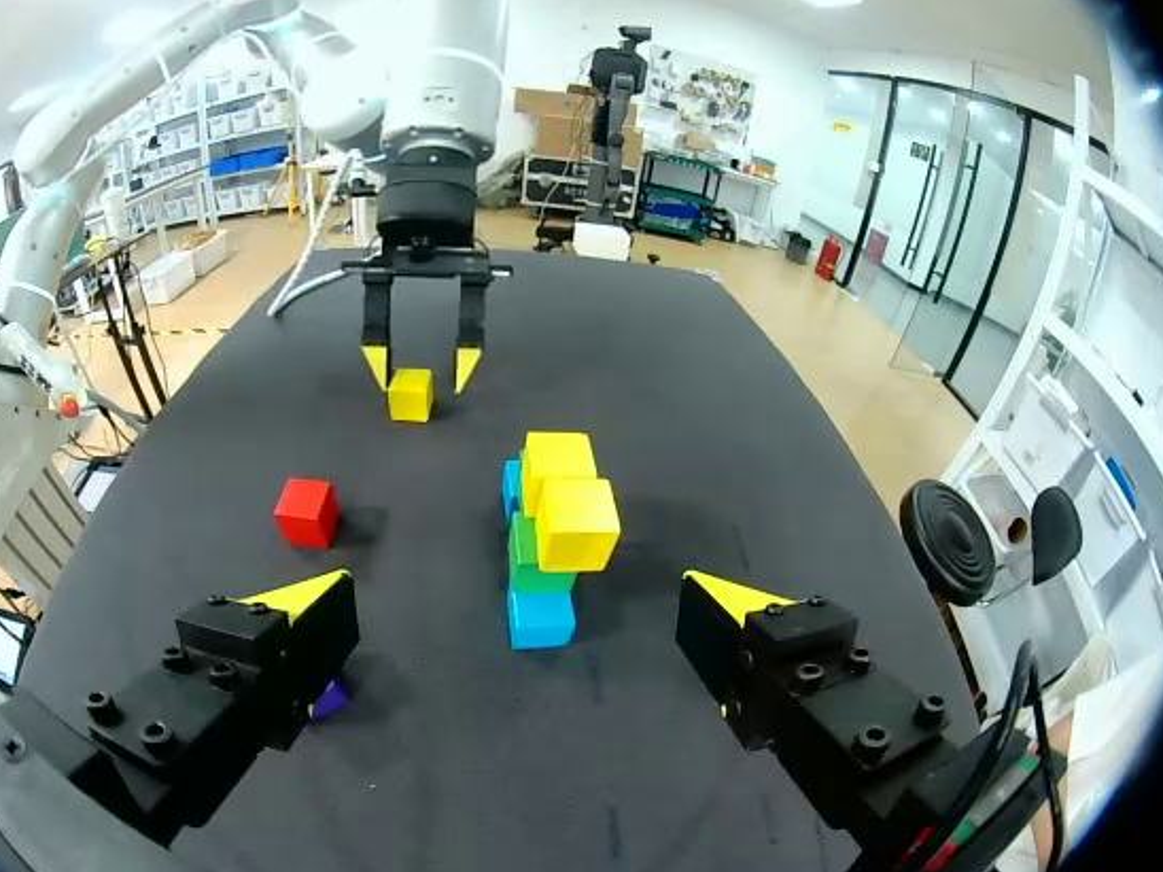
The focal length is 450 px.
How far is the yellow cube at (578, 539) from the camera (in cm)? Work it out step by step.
Actual size: about 4.0 cm
Opposite edges: (578, 480), (578, 571)
Size in the image = 571 - 480 = 91 px
Distance = focal length * actual size / size in the image = 450 * 4.0 / 91 = 19.8 cm
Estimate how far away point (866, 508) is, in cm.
31.2
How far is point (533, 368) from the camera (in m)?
0.42
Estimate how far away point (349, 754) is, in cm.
15.7
